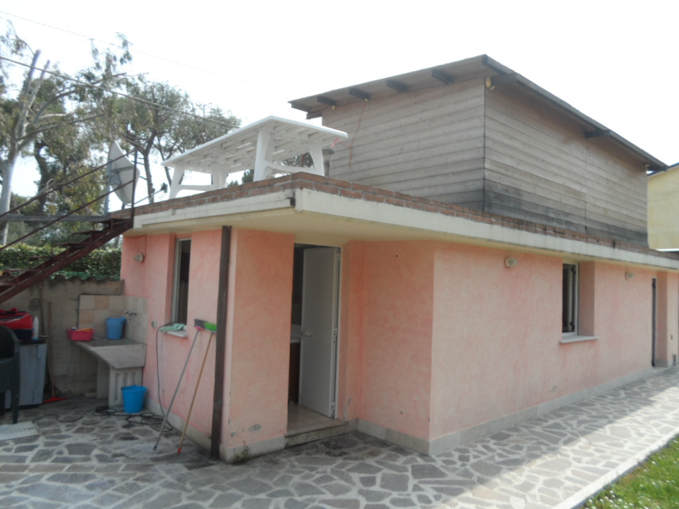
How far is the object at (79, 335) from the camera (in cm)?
669.2
